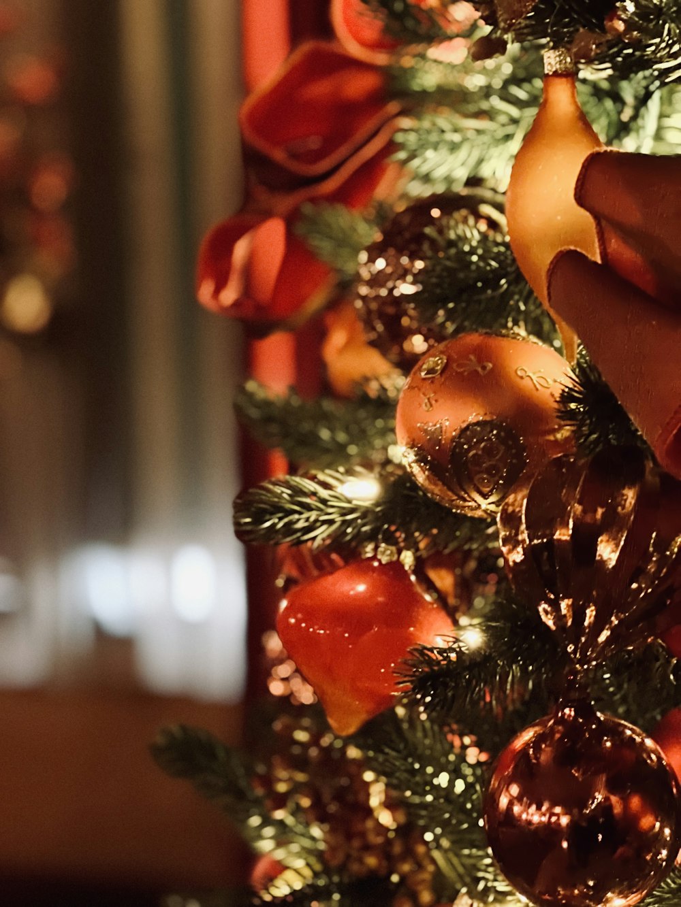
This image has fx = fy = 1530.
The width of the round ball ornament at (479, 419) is 8 cm.
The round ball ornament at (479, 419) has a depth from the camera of 67 cm.
